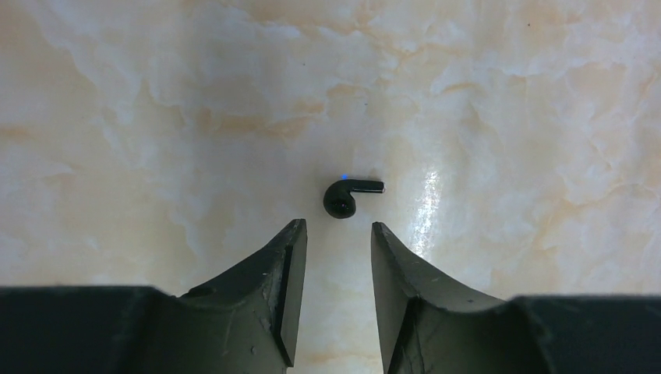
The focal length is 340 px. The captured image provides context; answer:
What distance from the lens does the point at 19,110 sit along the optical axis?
14.2 centimetres

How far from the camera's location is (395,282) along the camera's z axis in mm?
84

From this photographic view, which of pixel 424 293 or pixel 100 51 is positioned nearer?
pixel 424 293

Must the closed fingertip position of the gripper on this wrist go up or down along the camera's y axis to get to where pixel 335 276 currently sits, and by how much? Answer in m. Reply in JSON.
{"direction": "down", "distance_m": 0.029}

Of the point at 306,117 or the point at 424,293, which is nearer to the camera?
the point at 424,293

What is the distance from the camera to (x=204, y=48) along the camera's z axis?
0.147m

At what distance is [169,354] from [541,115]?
19.6 centimetres

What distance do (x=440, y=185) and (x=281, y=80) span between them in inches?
3.75

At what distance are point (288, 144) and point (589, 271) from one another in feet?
0.643

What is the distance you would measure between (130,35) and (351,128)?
0.104 metres

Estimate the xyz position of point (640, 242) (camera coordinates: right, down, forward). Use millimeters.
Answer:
(186, 34, 203)

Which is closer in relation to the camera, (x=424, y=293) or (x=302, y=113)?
(x=424, y=293)

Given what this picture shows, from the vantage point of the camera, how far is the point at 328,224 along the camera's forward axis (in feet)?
0.568

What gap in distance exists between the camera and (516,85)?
17.0 centimetres

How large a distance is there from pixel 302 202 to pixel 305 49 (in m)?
0.072

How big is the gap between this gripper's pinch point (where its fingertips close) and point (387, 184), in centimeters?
4.0

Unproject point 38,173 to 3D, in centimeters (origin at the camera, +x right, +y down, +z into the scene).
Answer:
(-13.3, -0.6, 14.9)

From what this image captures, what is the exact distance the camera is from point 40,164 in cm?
14.8

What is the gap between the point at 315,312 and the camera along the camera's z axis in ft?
0.603

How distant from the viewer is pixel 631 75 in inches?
6.97

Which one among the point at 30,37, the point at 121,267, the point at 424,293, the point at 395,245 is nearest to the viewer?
the point at 424,293

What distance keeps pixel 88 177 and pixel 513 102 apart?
0.684 feet

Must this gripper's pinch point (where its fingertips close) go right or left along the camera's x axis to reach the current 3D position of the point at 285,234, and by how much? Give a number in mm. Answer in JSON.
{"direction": "left", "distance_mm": 18}

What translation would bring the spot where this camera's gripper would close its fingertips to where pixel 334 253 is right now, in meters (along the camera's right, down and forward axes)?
(-0.001, 0.016, 0.028)

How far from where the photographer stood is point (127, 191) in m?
0.156

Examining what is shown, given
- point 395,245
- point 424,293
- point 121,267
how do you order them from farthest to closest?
point 121,267
point 395,245
point 424,293

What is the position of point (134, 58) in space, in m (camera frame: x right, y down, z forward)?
(-0.087, -0.055, 0.144)
